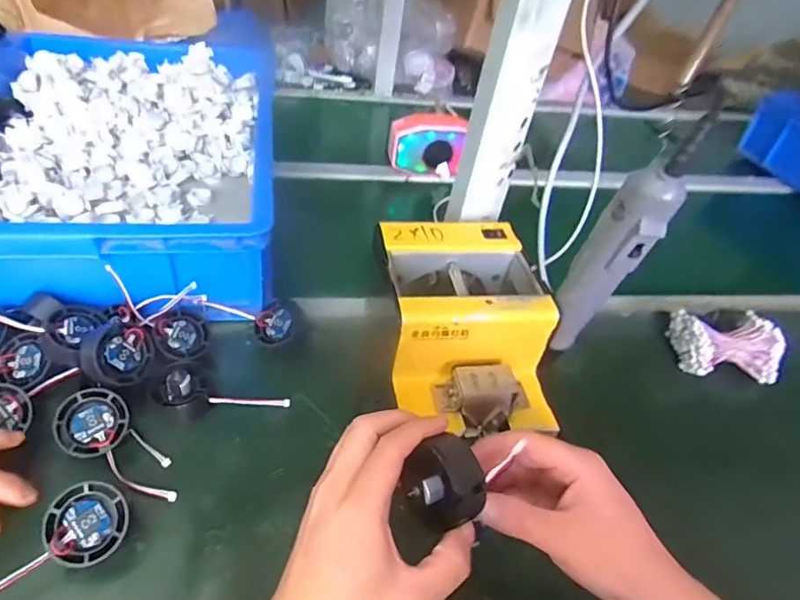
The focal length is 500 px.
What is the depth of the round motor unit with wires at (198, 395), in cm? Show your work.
Opposite edges: (151, 397), (290, 398)
True size across the line of sight ~ 12.7 cm
Size in pixels = sqrt((290 - 151)**2 + (398 - 397)**2) = 139 px
Distance = focal length * true size / size in pixels = 500 * 12.7 / 139 = 45.7 cm
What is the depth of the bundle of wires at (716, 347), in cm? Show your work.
Opposite edges: (665, 335), (785, 350)
True size across the line of sight ~ 13.2 cm
Size in pixels = sqrt((785 - 665)**2 + (350 - 335)**2) = 121 px
Distance = focal length * true size / size in pixels = 500 * 13.2 / 121 = 54.5 cm
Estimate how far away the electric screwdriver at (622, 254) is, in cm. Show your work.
Opposite edges: (673, 176), (549, 347)
True size across the line of sight ~ 14.8 cm
Size in pixels = sqrt((673 - 549)**2 + (347 - 176)**2) = 211 px
Distance = focal length * true size / size in pixels = 500 * 14.8 / 211 = 35.1 cm
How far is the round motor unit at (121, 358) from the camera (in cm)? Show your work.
Opposite edges: (78, 352), (155, 352)
True size across the line of sight ~ 6.6 cm
Size in pixels = 155 - 78 = 77 px
Distance = focal length * true size / size in pixels = 500 * 6.6 / 77 = 42.9 cm
